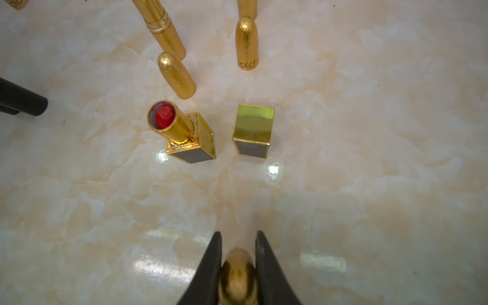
To grasp the gold bullet-shaped lipstick cap at (175, 73), the gripper must open about 1.8cm.
The gold bullet-shaped lipstick cap at (175, 73) has a depth from the camera of 12.9cm.
